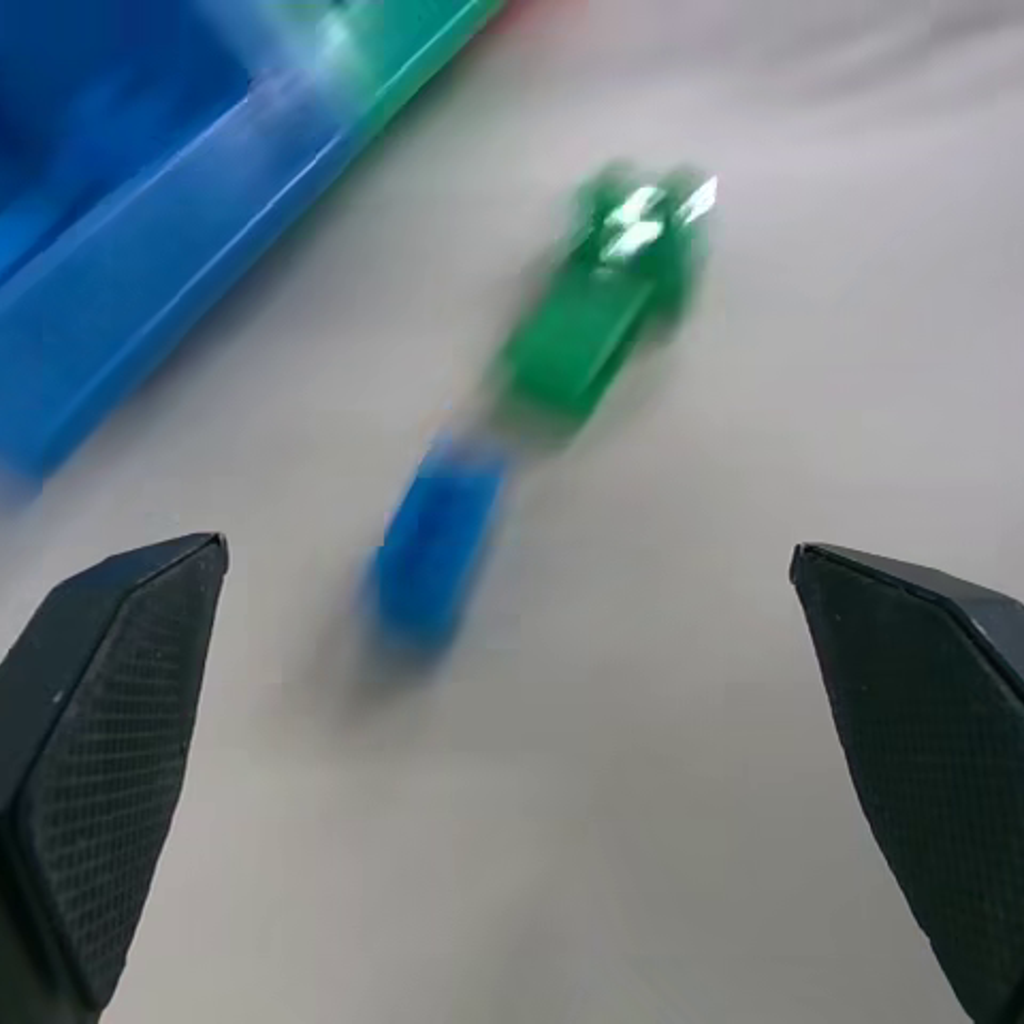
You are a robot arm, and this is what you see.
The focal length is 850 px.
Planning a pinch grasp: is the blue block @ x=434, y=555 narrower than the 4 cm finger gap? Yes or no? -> yes
